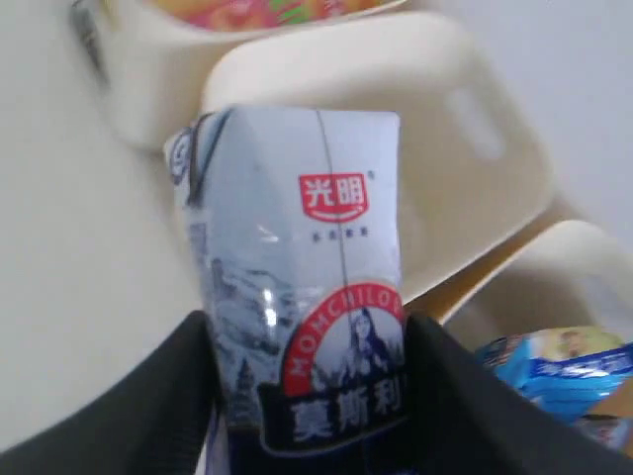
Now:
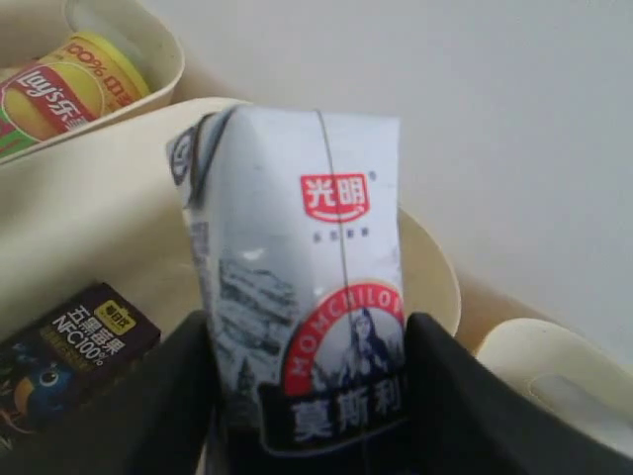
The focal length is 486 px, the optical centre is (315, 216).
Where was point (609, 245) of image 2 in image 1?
out of view
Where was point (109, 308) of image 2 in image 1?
hidden
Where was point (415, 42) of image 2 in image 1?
[579, 20]
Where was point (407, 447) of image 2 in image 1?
on the gripper
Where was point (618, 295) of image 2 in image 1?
out of view
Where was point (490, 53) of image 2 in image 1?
[627, 40]
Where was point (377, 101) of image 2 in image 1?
[536, 55]
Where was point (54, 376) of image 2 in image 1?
hidden
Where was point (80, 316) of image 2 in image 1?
hidden
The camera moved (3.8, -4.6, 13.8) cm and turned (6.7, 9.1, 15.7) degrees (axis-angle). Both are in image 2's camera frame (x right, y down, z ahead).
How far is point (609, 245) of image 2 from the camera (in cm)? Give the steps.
In image 1: out of view, so can't triangulate
Estimated depth ≈ 22.4 cm
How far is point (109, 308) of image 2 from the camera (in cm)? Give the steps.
In image 1: hidden, so can't triangulate
Estimated depth ≈ 28.4 cm
